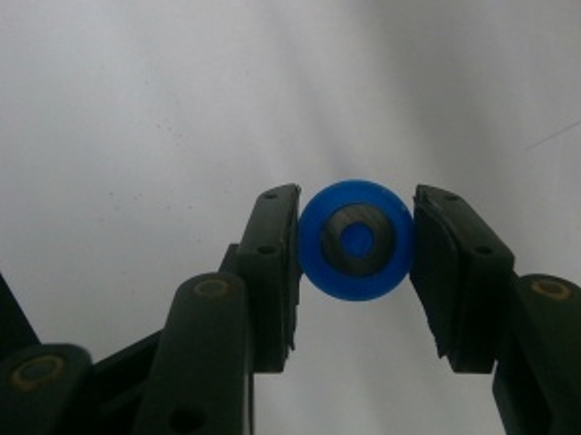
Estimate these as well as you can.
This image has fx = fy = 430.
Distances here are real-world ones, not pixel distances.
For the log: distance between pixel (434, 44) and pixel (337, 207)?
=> My estimate is 11.5 cm.
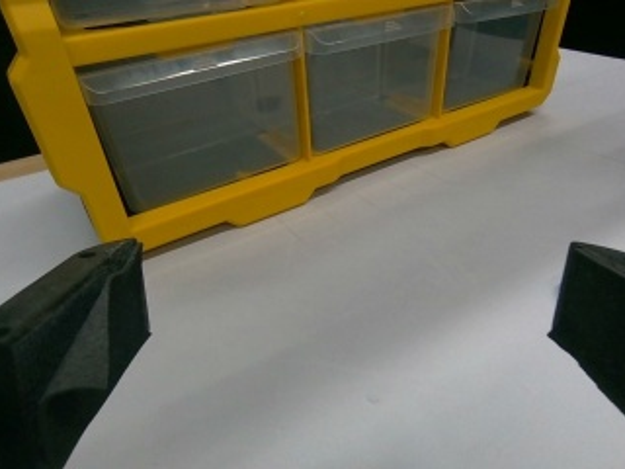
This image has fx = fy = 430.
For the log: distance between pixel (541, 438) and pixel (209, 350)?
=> My estimate is 13.6 cm.
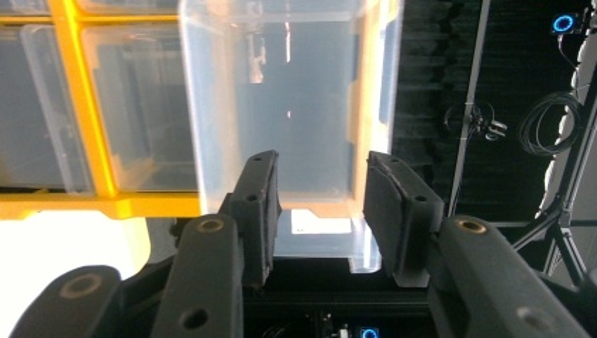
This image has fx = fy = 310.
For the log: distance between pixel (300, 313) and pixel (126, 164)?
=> My estimate is 122.9 cm.
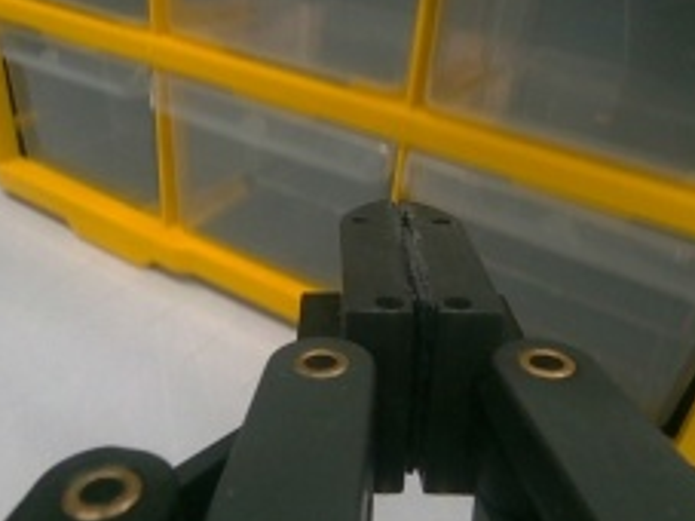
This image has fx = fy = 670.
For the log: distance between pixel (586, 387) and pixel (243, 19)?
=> My estimate is 22.1 cm.
